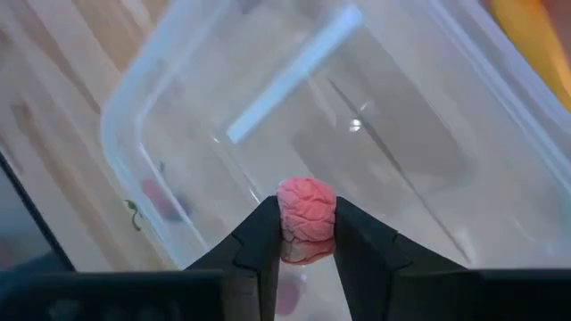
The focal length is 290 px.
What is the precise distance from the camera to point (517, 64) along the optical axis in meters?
0.135

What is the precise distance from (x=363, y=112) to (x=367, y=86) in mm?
15

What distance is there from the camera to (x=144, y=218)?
0.873 ft

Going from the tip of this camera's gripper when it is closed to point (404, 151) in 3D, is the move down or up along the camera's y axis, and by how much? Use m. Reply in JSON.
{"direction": "up", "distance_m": 0.023}

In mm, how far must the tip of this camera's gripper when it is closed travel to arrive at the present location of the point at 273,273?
38

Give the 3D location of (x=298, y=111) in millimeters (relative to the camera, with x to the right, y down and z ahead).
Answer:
(8, -31, 184)

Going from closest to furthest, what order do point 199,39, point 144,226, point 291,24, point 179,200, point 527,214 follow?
point 527,214
point 291,24
point 199,39
point 179,200
point 144,226

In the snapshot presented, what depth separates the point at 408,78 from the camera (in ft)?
0.507

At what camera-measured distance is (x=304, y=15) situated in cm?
17.0

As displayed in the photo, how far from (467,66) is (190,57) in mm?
174

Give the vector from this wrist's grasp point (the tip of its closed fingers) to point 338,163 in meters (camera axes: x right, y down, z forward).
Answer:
(0.022, -0.016, 0.071)

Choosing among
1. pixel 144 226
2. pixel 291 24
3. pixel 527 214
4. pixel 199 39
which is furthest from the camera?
pixel 144 226

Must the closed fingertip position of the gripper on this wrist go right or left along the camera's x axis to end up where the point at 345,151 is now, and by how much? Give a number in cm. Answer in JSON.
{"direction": "right", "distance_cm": 2.6}

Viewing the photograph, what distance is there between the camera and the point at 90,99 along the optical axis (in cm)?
26.3

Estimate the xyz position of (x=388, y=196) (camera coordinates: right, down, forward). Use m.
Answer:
(0.061, 0.022, 0.172)

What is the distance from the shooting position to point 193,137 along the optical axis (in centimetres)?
22.3

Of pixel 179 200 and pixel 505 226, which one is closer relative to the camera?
pixel 505 226

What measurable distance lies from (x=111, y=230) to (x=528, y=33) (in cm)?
35.0

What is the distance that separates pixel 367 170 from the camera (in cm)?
17.4

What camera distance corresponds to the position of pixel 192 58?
208 mm

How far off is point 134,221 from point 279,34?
8.51 inches

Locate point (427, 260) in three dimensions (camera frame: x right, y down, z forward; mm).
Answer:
(30, 22, 62)

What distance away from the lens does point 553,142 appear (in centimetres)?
13.5

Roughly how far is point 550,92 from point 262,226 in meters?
0.146

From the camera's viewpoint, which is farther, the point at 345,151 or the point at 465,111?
the point at 345,151

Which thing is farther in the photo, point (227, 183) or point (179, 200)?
point (179, 200)

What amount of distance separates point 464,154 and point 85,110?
307mm
